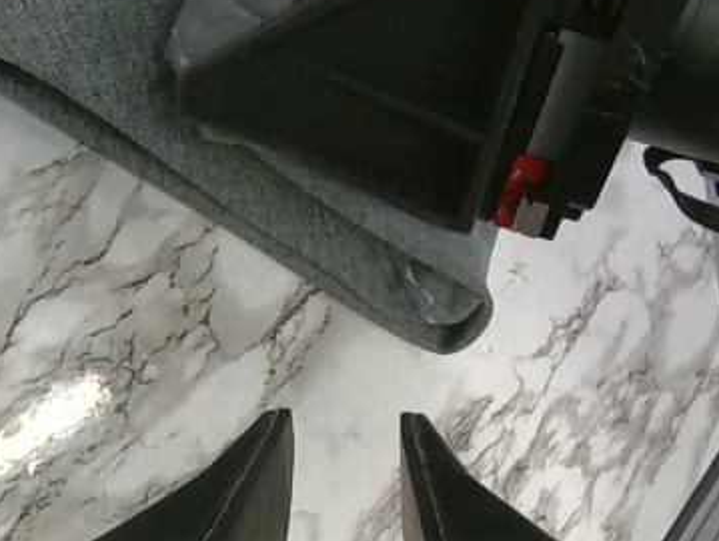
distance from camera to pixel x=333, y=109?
0.184 meters
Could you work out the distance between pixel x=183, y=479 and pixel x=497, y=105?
0.167 meters
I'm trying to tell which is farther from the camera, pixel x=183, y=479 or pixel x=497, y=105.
pixel x=183, y=479
